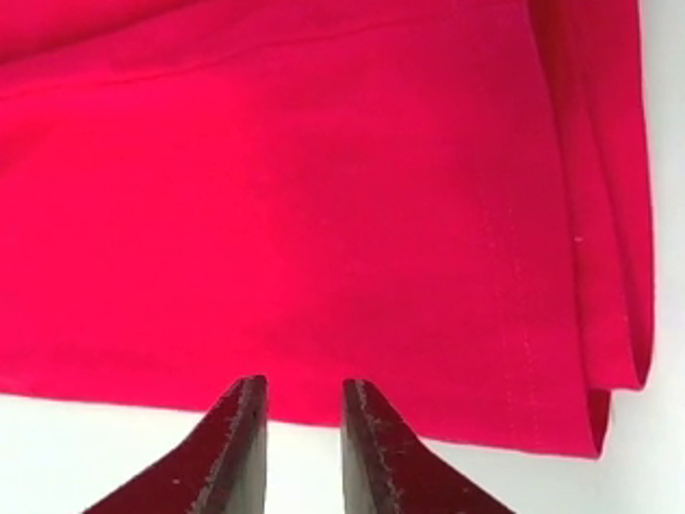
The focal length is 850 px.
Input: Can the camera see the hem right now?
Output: Yes
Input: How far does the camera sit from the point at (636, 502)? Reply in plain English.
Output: Somewhere near 243mm.
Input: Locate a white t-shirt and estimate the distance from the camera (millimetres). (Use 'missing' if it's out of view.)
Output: missing
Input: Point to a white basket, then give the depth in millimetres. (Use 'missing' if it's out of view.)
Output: missing
